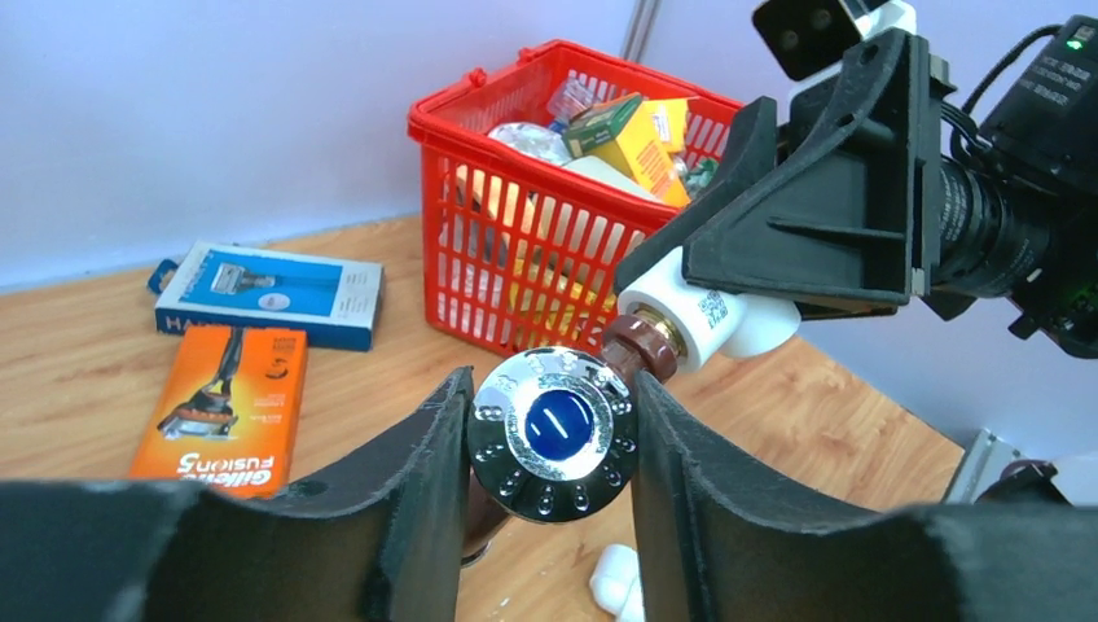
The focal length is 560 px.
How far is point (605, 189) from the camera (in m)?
0.425
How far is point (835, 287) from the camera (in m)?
0.189
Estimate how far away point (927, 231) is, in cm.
19.8
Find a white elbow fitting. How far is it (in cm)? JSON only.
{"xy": [741, 324], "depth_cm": 20.0}
